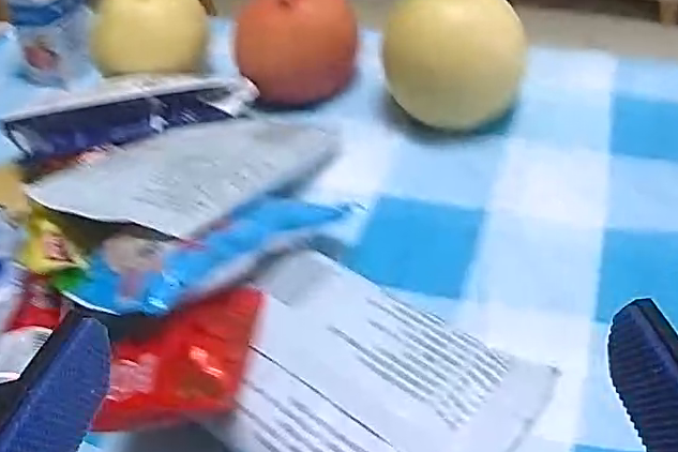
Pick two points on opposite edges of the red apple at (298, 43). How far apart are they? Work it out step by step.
Real size ≈ 7.1 cm
Opposite edges: (235, 43), (358, 43)
Size in the image = 358 - 235 = 123 px
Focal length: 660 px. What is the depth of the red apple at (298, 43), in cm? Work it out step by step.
Distance from the camera = focal length * real size / size in the image = 660 * 7.1 / 123 = 38.1 cm
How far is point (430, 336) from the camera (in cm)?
22.7
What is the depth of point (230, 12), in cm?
157.9
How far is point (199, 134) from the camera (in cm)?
32.5
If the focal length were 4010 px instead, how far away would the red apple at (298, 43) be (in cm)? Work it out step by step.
Distance from the camera = focal length * real size / size in the image = 4010 * 7.1 / 123 = 231.5 cm
